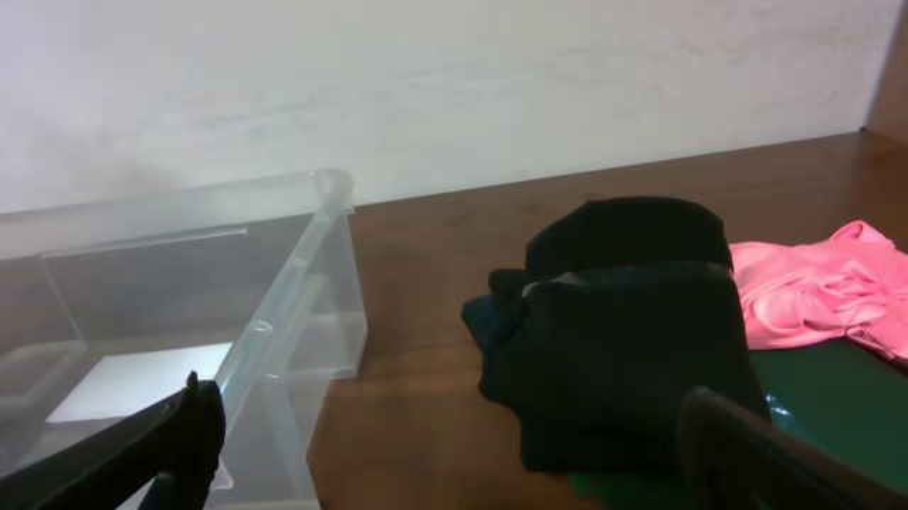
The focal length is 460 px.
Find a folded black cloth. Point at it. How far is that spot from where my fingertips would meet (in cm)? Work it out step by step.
Where the fingertips would meet: pixel (448, 422), depth ~ 9.5 cm
Folded black cloth: pixel (623, 326), depth ~ 22.1 cm
Ahead = object depth - fingertip depth = 22.1 - 9.5 = 12.6 cm
Right of the fingertips ~ 8.4 cm
Down from the fingertips ~ 0.1 cm
Straight-line distance = sqrt(ahead**2 + right**2 + down**2) = sqrt(12.6**2 + 8.4**2 + 0.1**2) = 15.1 cm
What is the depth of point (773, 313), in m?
0.23
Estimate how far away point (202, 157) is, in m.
0.59
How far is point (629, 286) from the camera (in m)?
0.24
